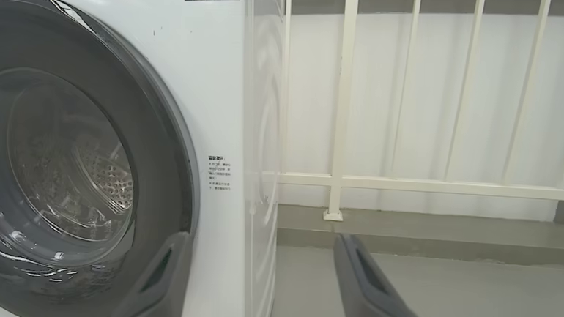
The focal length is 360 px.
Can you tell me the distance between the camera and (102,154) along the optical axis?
1.661 ft

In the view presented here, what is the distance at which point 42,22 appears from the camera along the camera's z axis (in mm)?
422

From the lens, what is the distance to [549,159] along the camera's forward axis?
1471 mm

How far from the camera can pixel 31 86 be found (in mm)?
487

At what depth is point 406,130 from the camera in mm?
1459

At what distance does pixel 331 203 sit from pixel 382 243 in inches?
9.65

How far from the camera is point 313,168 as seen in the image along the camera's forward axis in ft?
4.885

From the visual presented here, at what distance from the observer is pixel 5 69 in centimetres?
47.5

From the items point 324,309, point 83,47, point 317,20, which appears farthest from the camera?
point 317,20

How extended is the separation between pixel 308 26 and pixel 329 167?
20.59 inches

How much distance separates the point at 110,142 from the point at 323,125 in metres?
1.044

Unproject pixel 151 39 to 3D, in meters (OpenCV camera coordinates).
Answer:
(-0.161, -0.145, 0.455)

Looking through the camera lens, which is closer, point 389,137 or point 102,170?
point 102,170

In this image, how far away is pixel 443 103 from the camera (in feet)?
4.692

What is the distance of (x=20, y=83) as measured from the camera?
0.489 meters

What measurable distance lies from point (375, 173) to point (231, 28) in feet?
3.811

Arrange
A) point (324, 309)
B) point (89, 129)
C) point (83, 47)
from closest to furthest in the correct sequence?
point (83, 47), point (89, 129), point (324, 309)

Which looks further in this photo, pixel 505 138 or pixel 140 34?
pixel 505 138

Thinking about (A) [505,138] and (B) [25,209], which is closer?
(B) [25,209]

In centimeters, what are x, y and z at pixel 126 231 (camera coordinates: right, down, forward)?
(-24.1, 11.2, 52.8)

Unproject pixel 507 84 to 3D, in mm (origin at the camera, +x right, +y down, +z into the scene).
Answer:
(797, -256, 1388)

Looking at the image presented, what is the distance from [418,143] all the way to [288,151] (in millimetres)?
500

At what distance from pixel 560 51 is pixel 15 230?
173.2 cm
